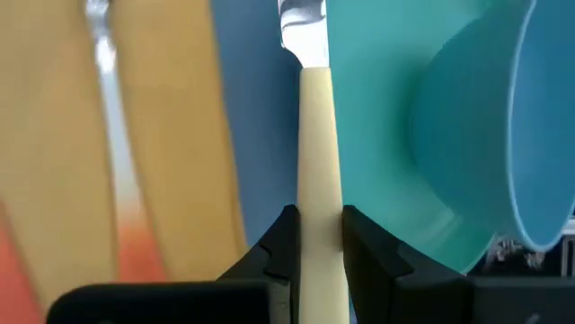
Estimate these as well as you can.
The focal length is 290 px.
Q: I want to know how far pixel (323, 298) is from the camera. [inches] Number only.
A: 3.9
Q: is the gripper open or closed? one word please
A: closed
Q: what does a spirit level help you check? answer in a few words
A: whether a surface is level
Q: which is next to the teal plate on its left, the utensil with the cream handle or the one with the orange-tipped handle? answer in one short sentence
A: the utensil with the cream handle is next to the teal plate.
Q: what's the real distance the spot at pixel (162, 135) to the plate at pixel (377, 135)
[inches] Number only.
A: 5.4
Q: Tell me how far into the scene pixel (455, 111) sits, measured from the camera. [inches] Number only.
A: 6.2
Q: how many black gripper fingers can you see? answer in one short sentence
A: there are two black gripper fingers.
